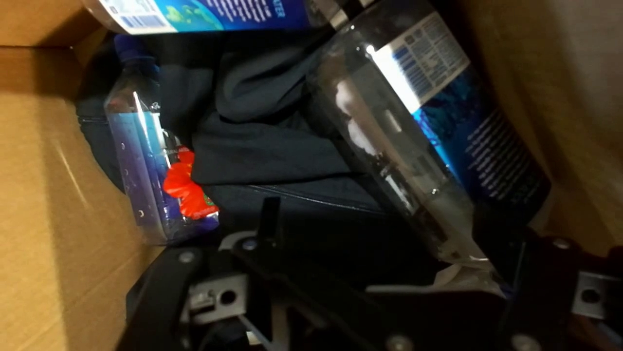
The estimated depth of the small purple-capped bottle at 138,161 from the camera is 288 mm.
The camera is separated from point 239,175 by 238 mm.
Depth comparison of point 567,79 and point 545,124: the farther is point 545,124.
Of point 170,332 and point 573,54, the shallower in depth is point 170,332.
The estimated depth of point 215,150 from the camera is 240 mm.
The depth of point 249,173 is 235 mm.
